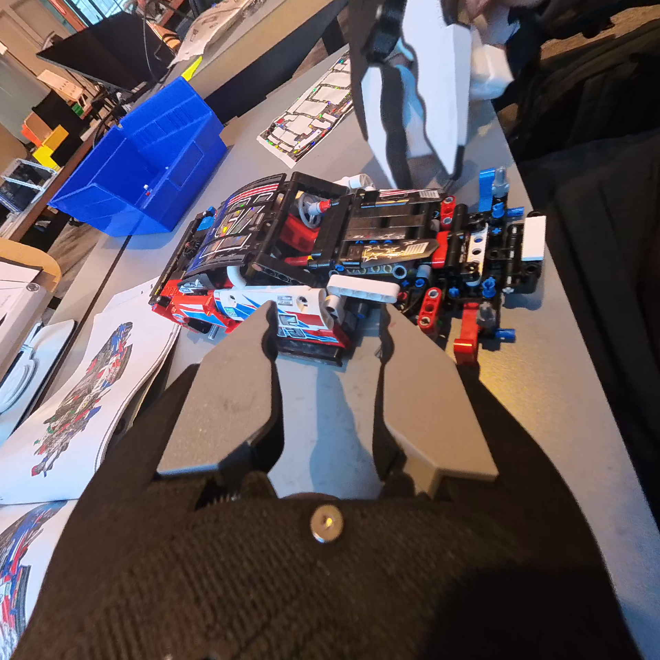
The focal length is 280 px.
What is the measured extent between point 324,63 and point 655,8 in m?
1.351

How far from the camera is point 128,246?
50.2 centimetres

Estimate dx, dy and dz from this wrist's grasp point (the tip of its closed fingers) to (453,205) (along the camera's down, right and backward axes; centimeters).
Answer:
(-5.8, 7.3, -1.0)

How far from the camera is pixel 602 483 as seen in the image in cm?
10.4

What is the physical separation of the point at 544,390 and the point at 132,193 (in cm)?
77.5

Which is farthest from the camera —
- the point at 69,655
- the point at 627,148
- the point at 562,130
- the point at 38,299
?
the point at 562,130

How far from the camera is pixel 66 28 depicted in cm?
484.6

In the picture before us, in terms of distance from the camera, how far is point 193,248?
234 millimetres

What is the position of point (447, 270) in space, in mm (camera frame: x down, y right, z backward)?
(-30, 59, -140)

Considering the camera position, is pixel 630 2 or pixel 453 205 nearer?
pixel 453 205

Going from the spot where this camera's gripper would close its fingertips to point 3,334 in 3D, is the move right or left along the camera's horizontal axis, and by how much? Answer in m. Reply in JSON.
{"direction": "left", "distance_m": 0.405}

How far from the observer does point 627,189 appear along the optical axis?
0.223 metres

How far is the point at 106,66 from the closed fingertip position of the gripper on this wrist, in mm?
962

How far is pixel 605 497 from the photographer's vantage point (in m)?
0.102

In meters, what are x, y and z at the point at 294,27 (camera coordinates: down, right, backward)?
(-0.455, -0.054, -0.416)

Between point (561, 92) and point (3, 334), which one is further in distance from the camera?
point (561, 92)

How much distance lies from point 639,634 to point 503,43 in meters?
0.300

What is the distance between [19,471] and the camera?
0.242 meters

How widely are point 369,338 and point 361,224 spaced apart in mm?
69

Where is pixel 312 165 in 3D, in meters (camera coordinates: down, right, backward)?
(-0.187, -0.020, -0.314)

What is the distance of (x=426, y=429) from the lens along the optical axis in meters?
0.071

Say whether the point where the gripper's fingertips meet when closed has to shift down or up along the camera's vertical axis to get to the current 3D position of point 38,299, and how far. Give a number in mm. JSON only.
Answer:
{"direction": "up", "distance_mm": 28}

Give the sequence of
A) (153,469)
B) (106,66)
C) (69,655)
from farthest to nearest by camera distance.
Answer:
(106,66)
(153,469)
(69,655)

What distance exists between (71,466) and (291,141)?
16.29 inches

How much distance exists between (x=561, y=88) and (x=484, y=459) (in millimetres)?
769

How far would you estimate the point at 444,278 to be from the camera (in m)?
0.150

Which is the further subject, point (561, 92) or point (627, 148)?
point (561, 92)
